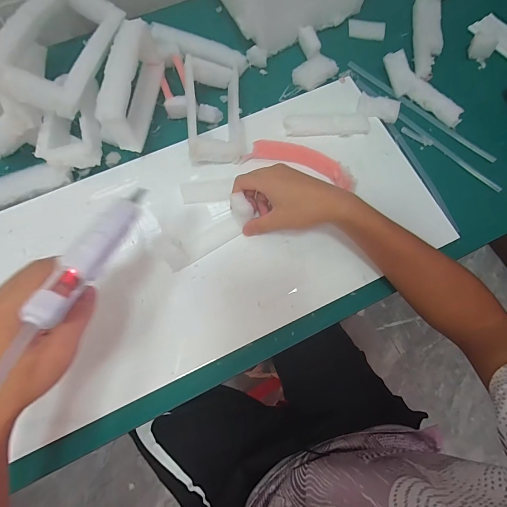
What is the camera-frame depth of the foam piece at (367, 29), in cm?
52.3
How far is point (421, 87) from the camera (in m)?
0.46
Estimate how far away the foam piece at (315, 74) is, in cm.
48.7
